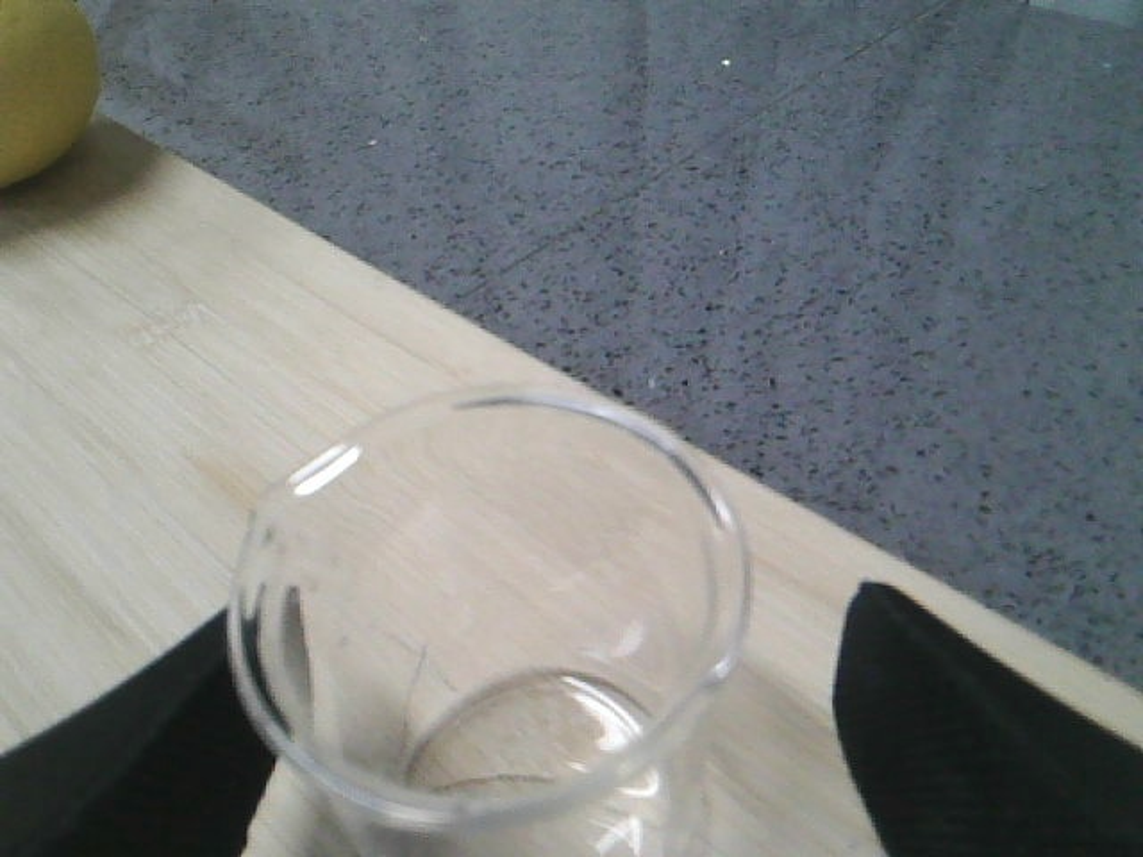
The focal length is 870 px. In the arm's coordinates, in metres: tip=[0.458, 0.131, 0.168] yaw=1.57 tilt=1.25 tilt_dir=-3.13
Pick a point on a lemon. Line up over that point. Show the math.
Lemon: pixel (49, 66)
Going straight down, the gripper lands at: (590, 737)
Error right in the image ≈ -0.136 m
Error up in the image ≈ 0.170 m
Image right, in the arm's axes = (cos(yaw), sin(yaw)) = (cos(1.57), sin(1.57)) = (0.001, 1.000)
Image up, in the arm's axes = (-sin(yaw), cos(yaw)) = (-1.000, 0.001)
Move = error right × image right + error up × image up = -0.136 × (0.001, 1.000) + 0.170 × (-1.000, 0.001) = (-0.170, -0.136) m
Goal = tip + move = (0.458, 0.131) + (-0.170, -0.136) = (0.288, -0.005) m
Distance to move = √((-0.170)² + (-0.136)²) = 0.218 m
Already lined up (within 0.02 m)? 0.218 ≥ 0.02, so no
